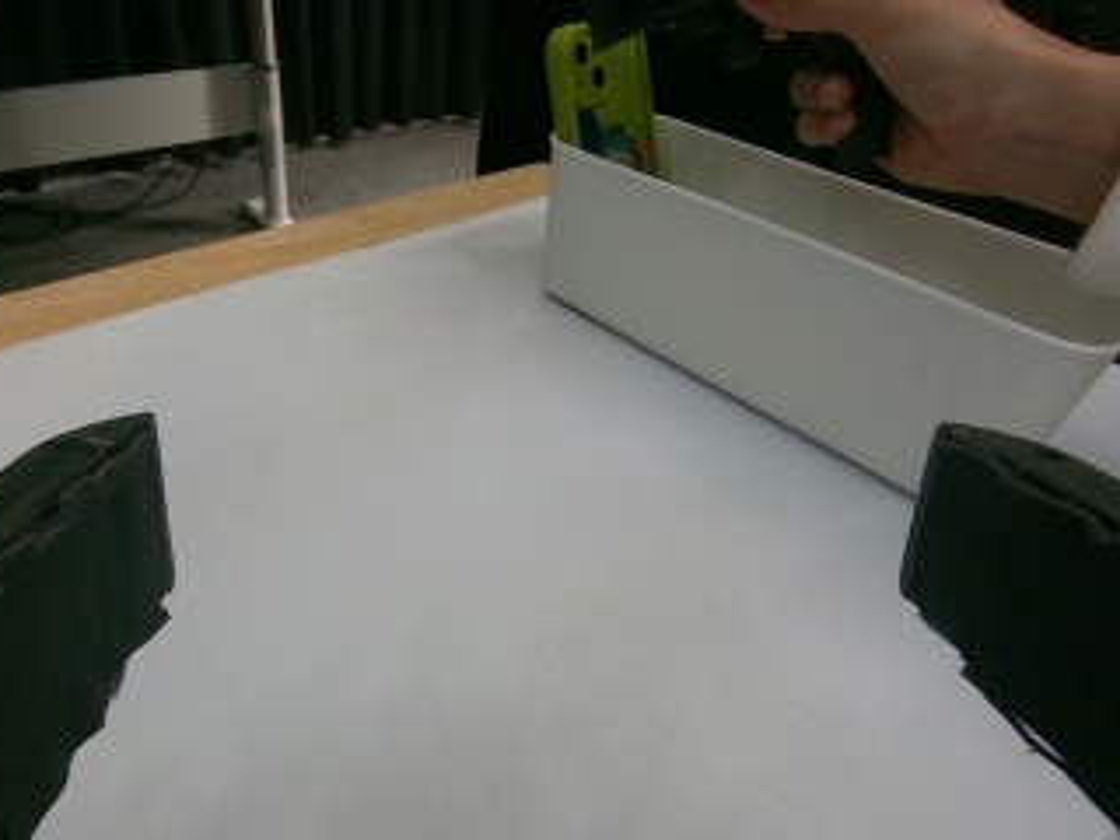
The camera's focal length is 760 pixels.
depth of the phone
Answer in centimetres. Digits only.
41.8
the depth at the long white plastic bin? Answer in centimetres. Digits only.
32.0
Work out how long the long white plastic bin is. Answer in centimetres. Digits only.
25.5
